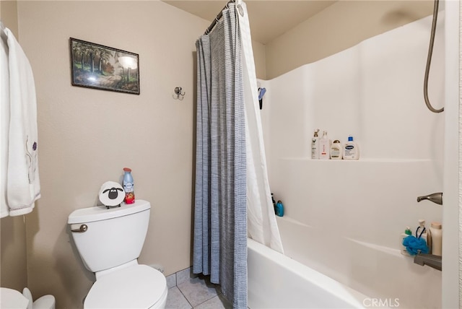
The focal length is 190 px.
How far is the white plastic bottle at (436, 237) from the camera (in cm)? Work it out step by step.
Edge pixels: (435, 222), (435, 255)
Physical size ≈ 18.3 cm
Size in pixels = 255 - 222 = 33 px
Depth = focal length · physical size / size in pixels = 190 · 18.3 / 33 = 105.4 cm
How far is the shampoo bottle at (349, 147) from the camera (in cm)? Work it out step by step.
Edge pixels: (351, 135), (351, 159)
Physical size ≈ 19.0 cm
Size in pixels = 159 - 135 = 24 px
Depth = focal length · physical size / size in pixels = 190 · 19.0 / 24 = 150.4 cm
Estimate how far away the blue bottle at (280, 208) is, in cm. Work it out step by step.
Edge pixels: (279, 200), (279, 216)
Physical size ≈ 16.4 cm
Size in pixels = 216 - 200 = 16 px
Depth = focal length · physical size / size in pixels = 190 · 16.4 / 16 = 194.7 cm
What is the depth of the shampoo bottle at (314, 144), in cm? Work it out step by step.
Edge pixels: (315, 129), (314, 159)
Physical size ≈ 26.8 cm
Size in pixels = √((315 - 314)² + (159 - 129)²) = 30 px
Depth = focal length · physical size / size in pixels = 190 · 26.8 / 30 = 169.7 cm
